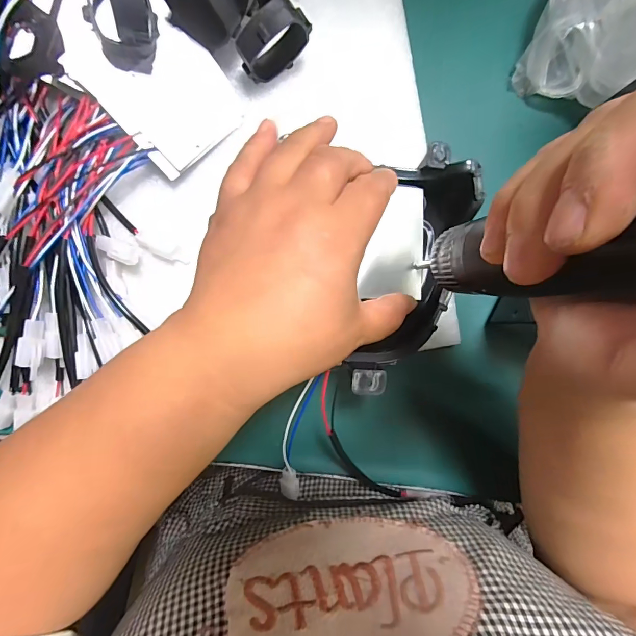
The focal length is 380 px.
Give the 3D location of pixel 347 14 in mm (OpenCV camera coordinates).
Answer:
(22, -224, 286)

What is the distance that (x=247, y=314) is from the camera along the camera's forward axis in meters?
0.158

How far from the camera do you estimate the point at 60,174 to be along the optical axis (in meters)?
0.246

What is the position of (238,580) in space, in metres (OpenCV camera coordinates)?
(-0.041, 0.136, 0.192)

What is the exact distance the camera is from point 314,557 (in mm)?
206

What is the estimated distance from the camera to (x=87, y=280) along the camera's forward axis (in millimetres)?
246

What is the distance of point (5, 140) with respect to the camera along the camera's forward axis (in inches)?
9.70

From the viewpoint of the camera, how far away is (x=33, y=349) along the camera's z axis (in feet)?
0.777

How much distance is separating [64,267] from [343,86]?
23.4 cm

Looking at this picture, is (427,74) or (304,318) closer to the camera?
(304,318)

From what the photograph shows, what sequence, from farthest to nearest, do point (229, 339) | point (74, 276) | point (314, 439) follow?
point (314, 439)
point (74, 276)
point (229, 339)

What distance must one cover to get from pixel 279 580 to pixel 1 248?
25.8 cm

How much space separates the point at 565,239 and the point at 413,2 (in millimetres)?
290

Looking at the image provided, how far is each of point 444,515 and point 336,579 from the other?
8.7cm

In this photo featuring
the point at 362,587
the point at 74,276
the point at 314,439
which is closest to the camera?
the point at 362,587

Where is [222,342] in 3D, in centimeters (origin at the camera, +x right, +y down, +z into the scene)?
(-4.0, 1.0, 15.8)

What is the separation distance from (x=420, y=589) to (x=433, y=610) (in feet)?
0.037

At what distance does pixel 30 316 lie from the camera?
0.238 metres

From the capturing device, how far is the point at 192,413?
15.7 centimetres

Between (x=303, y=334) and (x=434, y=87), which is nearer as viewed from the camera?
(x=303, y=334)

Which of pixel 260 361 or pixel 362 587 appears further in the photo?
pixel 362 587

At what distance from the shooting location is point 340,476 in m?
0.285

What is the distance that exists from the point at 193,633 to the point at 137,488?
0.247ft
